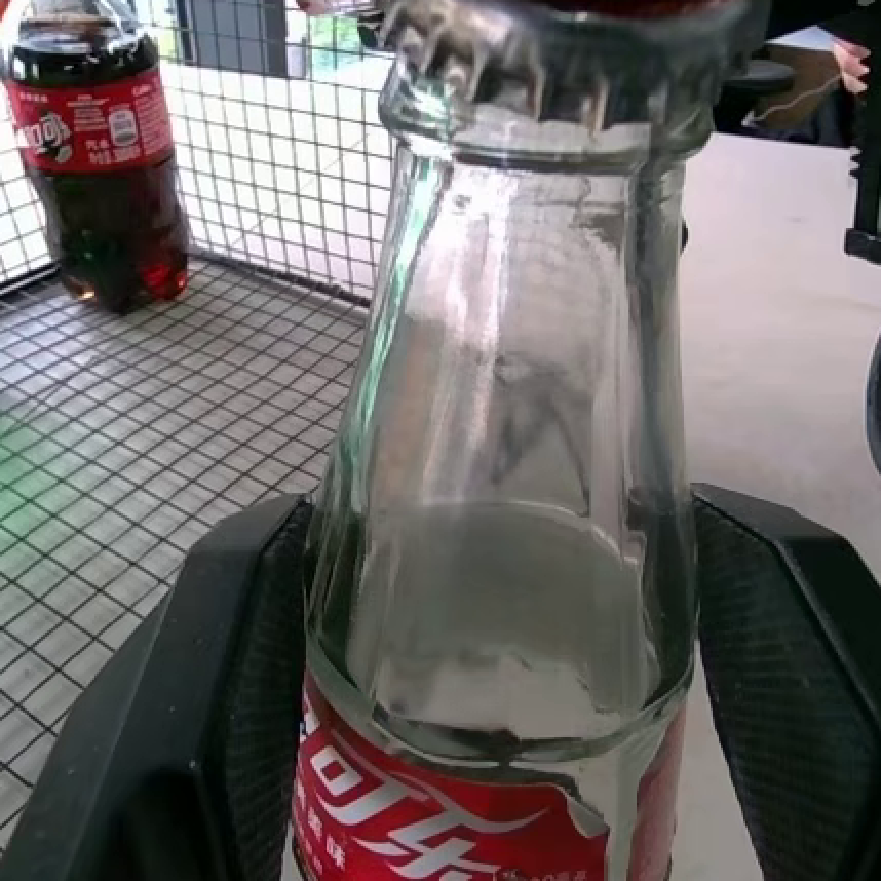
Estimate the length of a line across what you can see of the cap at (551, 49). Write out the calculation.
Real size: about 3.1 cm
Opposite edges: (387, 44), (746, 56)
Size in pixels = sqrt((746 - 387)^2 + (56 - 44)^2) = 359 px
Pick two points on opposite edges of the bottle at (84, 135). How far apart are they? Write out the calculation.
Real size: about 5.7 cm
Opposite edges: (23, 153), (167, 113)
Size in pixels = sqrt((167 - 23)^2 + (153 - 113)^2) = 149 px
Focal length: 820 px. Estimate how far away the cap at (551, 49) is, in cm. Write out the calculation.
Distance from the camera = focal length * real size / size in pixels = 820 * 3.1 / 359 = 7.1 cm
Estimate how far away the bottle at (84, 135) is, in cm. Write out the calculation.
Distance from the camera = focal length * real size / size in pixels = 820 * 5.7 / 149 = 31.4 cm
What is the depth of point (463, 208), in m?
0.077
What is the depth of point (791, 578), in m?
0.075
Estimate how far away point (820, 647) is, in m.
0.067
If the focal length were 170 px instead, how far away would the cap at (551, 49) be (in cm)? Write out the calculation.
Distance from the camera = focal length * real size / size in pixels = 170 * 3.1 / 359 = 1.5 cm
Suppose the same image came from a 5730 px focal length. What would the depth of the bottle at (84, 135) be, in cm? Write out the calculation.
Distance from the camera = focal length * real size / size in pixels = 5730 * 5.7 / 149 = 219.2 cm
